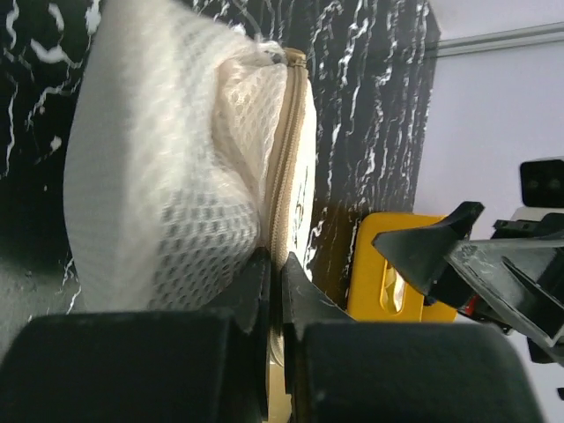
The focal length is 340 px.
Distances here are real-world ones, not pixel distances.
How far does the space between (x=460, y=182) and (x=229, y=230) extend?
75.8cm

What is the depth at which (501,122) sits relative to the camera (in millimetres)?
717

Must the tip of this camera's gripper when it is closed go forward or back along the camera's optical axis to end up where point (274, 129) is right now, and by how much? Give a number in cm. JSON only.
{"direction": "back", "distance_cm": 2.2}

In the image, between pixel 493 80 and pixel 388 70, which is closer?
pixel 388 70

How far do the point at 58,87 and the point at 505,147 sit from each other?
789 millimetres

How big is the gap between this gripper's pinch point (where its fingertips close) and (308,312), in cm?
6.6

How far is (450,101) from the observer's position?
2.553 ft

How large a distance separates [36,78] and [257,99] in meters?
0.136

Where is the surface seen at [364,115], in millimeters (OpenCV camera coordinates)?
(118, -145, 500)

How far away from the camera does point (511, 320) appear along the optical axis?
0.215 metres

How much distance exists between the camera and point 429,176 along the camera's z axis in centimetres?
78.7

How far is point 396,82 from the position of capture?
0.579 m

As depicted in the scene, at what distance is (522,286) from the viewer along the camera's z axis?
213 millimetres

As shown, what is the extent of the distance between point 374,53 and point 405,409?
1.804ft

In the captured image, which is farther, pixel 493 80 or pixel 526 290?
pixel 493 80

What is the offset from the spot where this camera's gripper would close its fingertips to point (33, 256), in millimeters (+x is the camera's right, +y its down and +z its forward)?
(-139, 4, 42)

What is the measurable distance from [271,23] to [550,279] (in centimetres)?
30.3

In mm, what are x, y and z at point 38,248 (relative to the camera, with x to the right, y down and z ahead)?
(-139, 19, 193)

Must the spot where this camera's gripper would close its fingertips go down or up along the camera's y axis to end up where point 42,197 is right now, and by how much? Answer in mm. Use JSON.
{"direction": "up", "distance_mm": 29}

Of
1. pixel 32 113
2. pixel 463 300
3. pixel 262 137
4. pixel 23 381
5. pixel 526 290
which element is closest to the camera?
pixel 23 381

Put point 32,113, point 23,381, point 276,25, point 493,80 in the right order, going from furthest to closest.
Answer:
point 493,80
point 276,25
point 32,113
point 23,381

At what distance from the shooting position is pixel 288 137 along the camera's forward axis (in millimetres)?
128

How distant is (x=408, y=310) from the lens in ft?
1.494

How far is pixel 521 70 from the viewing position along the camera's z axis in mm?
707

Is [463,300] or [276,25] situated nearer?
[463,300]

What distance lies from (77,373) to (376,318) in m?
0.501

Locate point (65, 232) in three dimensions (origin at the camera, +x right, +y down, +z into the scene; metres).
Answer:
(-0.130, 0.010, 0.203)
